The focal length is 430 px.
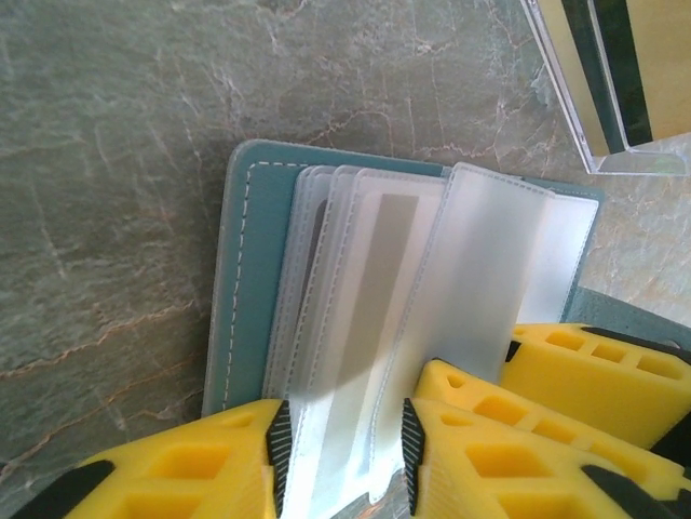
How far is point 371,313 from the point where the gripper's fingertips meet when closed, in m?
0.024

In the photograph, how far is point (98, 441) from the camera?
80 mm

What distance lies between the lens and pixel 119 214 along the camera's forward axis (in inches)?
2.74

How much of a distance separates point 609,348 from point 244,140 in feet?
0.400

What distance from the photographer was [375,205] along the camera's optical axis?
8.5 cm

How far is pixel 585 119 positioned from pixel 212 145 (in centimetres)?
13.1

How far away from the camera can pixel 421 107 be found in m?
0.103

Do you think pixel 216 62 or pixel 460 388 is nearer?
pixel 216 62

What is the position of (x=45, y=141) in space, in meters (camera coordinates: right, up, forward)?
(-0.042, 0.017, 0.060)

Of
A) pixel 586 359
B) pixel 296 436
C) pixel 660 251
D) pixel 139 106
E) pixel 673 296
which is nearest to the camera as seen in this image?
pixel 139 106

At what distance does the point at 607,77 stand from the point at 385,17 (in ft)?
0.272

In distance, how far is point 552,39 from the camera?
0.124 m

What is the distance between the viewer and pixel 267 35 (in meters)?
0.075

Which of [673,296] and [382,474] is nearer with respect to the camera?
[382,474]

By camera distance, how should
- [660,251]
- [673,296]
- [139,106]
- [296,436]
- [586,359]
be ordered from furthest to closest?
[673,296] → [660,251] → [586,359] → [296,436] → [139,106]

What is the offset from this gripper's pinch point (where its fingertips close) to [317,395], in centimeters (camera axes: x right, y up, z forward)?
(-0.6, 0.5, 0.2)

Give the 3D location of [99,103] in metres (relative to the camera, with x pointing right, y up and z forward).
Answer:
(-0.036, 0.023, 0.063)

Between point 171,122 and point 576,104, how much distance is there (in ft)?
0.431

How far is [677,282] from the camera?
32.2cm

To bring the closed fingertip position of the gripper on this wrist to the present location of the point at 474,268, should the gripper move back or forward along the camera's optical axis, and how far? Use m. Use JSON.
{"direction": "forward", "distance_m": 0.025}

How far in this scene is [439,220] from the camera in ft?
0.335

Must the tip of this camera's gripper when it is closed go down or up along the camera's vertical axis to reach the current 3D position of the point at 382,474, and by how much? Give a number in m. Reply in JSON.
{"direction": "down", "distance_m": 0.030}

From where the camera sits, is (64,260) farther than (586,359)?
No

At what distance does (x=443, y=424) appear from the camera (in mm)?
77

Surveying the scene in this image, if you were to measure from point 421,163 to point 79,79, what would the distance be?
0.074m

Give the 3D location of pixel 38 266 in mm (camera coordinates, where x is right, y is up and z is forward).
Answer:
(-46, -1, 65)
